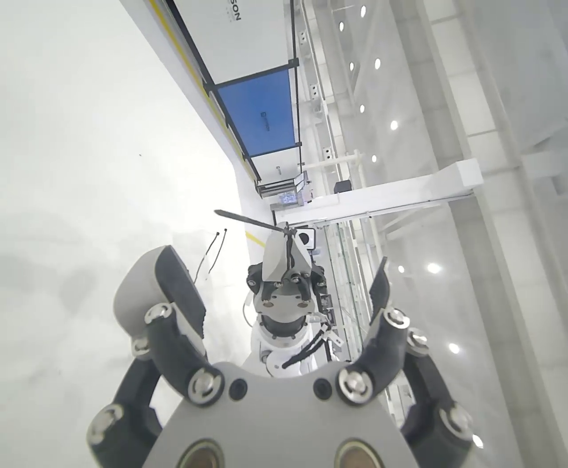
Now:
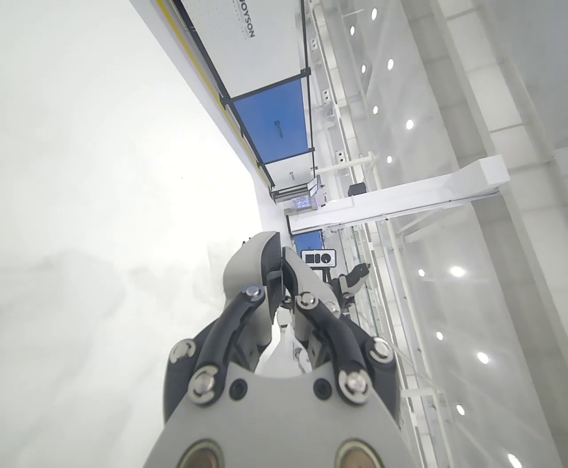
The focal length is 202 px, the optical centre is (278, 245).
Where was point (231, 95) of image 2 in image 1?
[216, 82]
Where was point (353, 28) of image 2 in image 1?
[342, 24]
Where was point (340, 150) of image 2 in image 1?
[327, 147]
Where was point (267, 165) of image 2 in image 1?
[253, 159]
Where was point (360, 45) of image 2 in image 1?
[349, 41]
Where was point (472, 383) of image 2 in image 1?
[446, 374]
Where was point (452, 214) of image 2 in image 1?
[431, 214]
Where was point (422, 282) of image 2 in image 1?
[401, 278]
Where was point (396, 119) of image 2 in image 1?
[381, 119]
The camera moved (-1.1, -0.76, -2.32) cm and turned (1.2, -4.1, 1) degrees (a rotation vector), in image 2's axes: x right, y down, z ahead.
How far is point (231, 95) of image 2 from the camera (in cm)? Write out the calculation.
Same point in image 1: (216, 82)
Lens distortion: small
Corrected for the turn = (216, 82) rotated by (-1.2, 4.1, -1) degrees = (230, 93)
Disparity in y = 93 - 95 = -2 px, too small to triangulate
Depth: about 196.1 cm
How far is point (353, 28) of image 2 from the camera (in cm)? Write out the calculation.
Same point in image 1: (342, 24)
Lens distortion: too large to triangulate
Depth: about 433.6 cm
